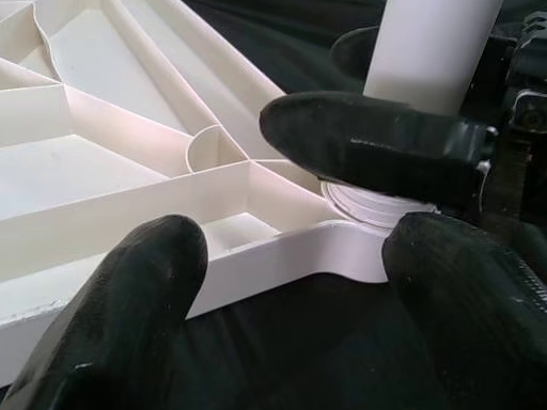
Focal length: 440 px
Not the pixel distance, the real one: how far is pixel <86, 83> from pixel <247, 72>? Use centimeters. Just the number.
7.0

which is nearer, pixel <146, 338> or pixel <409, 298>
pixel <146, 338>

distance from pixel <43, 376> to pixel <394, 207>? Use centimeters. Just the number.
8.1

